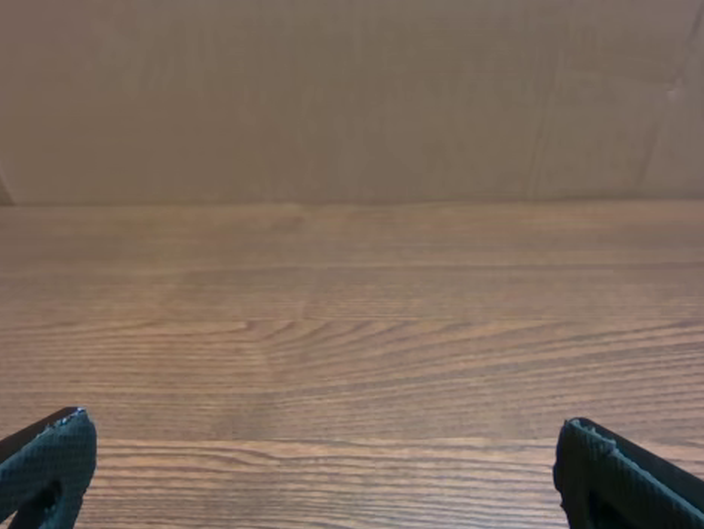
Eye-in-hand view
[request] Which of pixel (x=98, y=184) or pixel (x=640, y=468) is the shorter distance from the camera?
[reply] Pixel (x=640, y=468).
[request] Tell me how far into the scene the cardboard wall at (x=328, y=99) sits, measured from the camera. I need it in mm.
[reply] Approximately 548 mm.
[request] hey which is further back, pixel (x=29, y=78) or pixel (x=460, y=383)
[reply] Pixel (x=29, y=78).
